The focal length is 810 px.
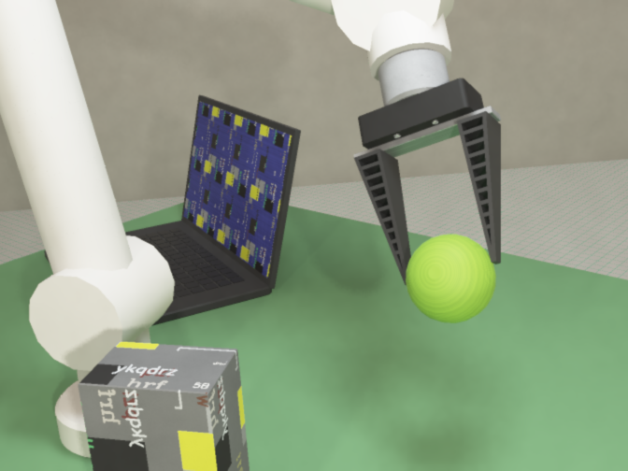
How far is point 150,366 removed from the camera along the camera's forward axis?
54.0 centimetres

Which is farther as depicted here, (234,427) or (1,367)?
(1,367)

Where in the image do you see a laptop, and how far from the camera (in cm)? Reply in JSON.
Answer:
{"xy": [228, 210], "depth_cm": 117.2}

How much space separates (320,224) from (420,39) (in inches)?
26.55

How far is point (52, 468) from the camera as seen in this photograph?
0.723 m

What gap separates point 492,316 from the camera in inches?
37.85

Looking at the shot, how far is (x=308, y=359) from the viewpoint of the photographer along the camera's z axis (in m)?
0.887

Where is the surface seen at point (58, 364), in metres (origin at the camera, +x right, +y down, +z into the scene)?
(-0.287, 0.145, 0.907)

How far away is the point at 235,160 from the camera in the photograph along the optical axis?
115.9 cm

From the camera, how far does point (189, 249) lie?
119.9cm

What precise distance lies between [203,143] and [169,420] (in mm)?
795

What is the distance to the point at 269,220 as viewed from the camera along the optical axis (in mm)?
1058

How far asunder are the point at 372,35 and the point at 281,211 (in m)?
0.391

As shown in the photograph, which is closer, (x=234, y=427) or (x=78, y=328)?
(x=234, y=427)

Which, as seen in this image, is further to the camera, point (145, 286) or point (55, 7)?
point (145, 286)

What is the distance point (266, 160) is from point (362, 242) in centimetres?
23.0

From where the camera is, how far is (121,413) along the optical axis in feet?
1.722

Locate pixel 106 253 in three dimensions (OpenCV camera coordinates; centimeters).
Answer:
(-17.9, 1.6, 69.8)
